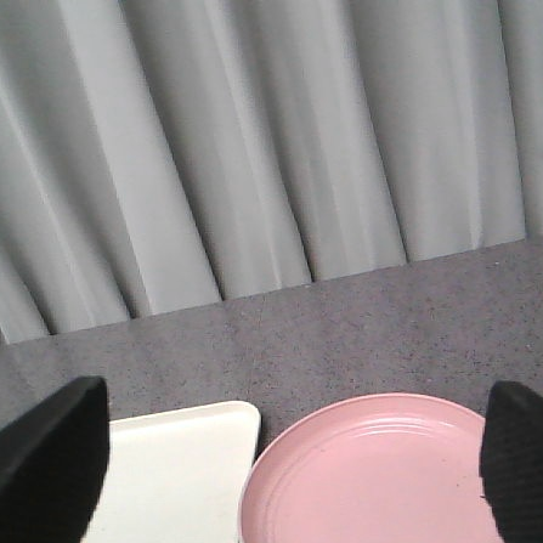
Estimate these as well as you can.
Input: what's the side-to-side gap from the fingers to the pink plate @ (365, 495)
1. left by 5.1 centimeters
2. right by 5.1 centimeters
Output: 2. right by 5.1 centimeters
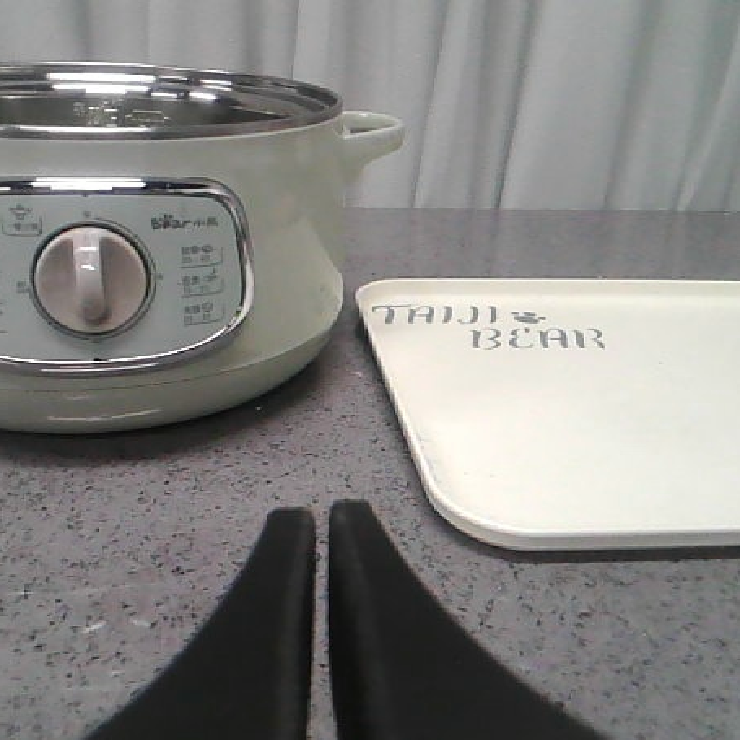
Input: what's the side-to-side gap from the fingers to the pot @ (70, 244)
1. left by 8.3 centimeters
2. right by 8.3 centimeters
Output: 1. left by 8.3 centimeters
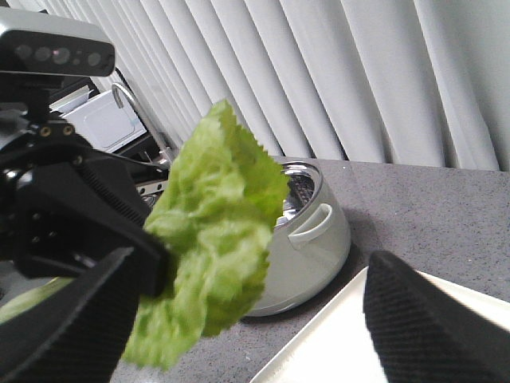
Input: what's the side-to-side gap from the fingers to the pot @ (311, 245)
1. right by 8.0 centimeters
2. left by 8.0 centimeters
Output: 1. right by 8.0 centimeters
